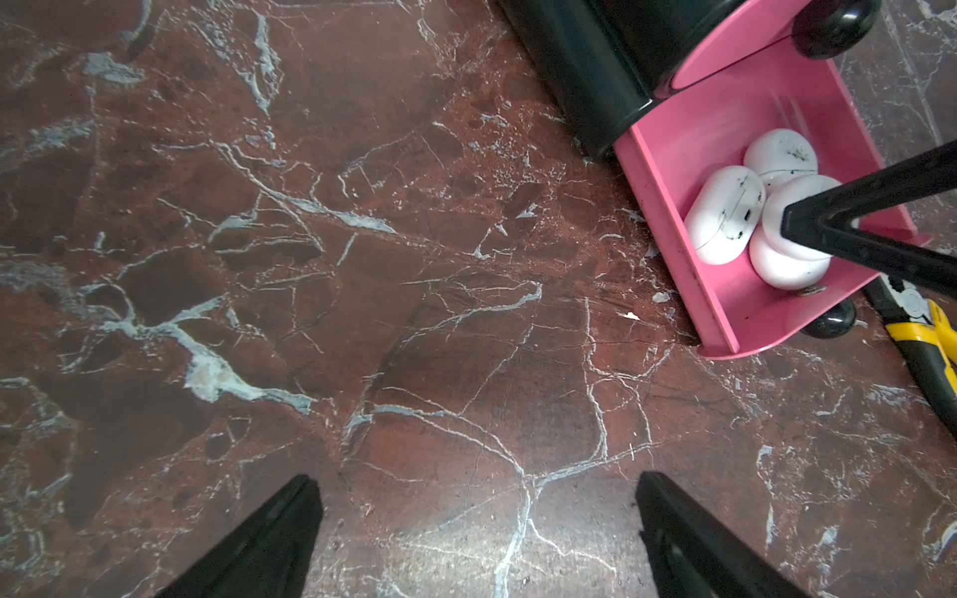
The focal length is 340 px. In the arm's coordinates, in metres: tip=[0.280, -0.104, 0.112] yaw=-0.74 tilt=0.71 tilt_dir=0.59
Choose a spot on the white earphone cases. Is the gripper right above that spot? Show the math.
White earphone cases: at (724, 221)
Where the gripper would land: (443, 431)
Gap right in the image ≈ 0.167 m
Gap up in the image ≈ 0.115 m
Image right, in the arm's axes = (cos(yaw), sin(yaw)) = (cos(-0.74), sin(-0.74)) = (0.738, -0.674)
Image up, in the arm's axes = (-sin(yaw), cos(yaw)) = (0.674, 0.738)
Move = gap right × image right + gap up × image up = 0.167 × (0.738, -0.674) + 0.115 × (0.674, 0.738) = (0.201, -0.028) m
Goal = tip + move = (0.280, -0.104) + (0.201, -0.028) = (0.481, -0.132) m
Distance to move = √(0.201² + (-0.028)²) = 0.203 m
Lined up (within 0.02 m)? 0.203 ≥ 0.02, so no
